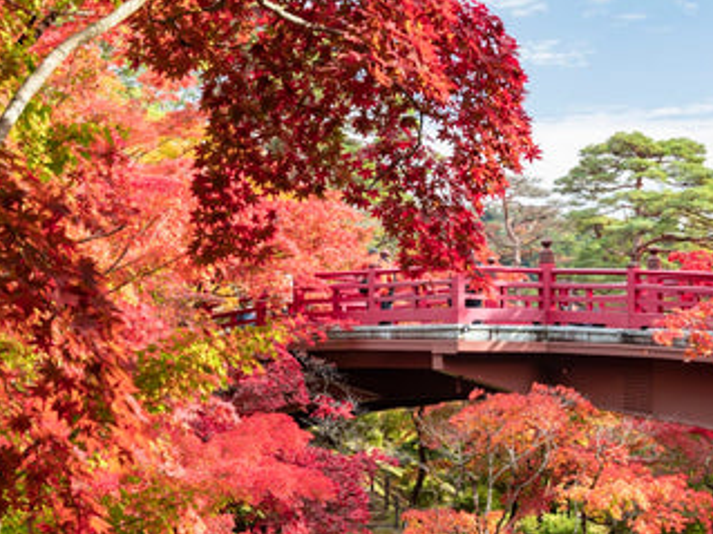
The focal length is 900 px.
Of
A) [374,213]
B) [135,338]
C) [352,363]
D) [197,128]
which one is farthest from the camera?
[352,363]

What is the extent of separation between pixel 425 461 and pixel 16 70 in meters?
19.1

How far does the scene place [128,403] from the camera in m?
3.15

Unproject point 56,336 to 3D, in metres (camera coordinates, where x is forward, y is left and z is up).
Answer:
(4.47, 1.48, -0.34)

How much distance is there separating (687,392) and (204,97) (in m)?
9.99

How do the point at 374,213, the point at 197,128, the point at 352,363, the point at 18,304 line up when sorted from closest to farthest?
1. the point at 18,304
2. the point at 374,213
3. the point at 197,128
4. the point at 352,363

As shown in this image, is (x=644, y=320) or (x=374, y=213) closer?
(x=374, y=213)

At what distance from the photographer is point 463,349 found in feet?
49.4

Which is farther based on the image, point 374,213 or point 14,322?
point 374,213

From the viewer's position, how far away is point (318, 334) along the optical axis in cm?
1692

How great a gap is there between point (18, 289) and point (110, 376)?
43 cm

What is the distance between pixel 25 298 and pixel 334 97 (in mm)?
2305

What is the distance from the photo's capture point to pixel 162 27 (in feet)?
17.2

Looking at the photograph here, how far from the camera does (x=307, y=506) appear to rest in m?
13.7

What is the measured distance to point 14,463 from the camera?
3960mm

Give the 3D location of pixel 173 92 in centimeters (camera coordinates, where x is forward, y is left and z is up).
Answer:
(1412, 283, 269)

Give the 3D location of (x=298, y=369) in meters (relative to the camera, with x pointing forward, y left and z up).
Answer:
(15.72, 1.01, -1.81)

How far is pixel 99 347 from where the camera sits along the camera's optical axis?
9.33ft

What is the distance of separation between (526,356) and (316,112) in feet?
36.1

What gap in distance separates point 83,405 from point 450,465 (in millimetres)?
17193

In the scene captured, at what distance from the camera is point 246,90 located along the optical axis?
196 inches

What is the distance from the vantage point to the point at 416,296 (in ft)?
57.4

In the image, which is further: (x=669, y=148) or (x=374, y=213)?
(x=669, y=148)
